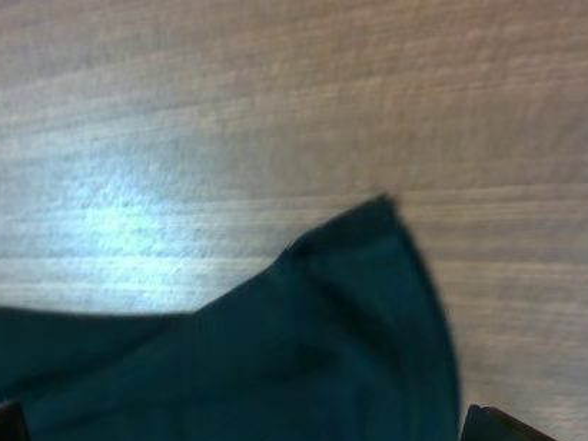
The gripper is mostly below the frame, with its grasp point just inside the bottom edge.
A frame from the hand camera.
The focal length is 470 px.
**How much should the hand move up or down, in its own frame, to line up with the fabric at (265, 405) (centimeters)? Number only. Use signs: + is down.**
7

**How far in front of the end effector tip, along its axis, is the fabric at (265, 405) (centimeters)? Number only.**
8

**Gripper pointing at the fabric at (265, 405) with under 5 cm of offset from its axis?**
no

